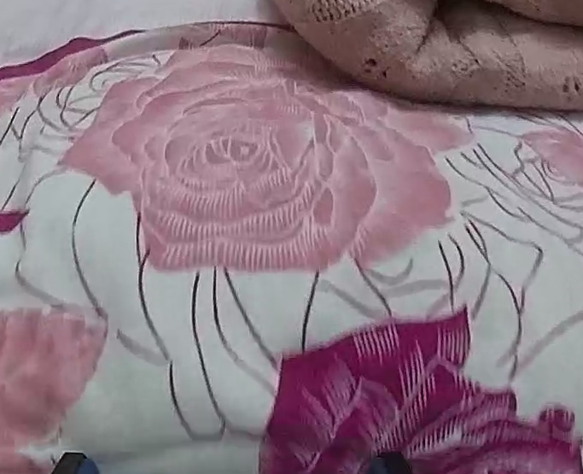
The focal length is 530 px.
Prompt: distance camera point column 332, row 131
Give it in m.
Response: 0.160

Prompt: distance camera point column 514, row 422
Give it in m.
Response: 0.098

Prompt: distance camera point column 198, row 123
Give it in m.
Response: 0.160

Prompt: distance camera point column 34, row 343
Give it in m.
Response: 0.107

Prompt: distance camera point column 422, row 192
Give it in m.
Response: 0.143

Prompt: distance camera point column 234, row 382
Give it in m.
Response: 0.102

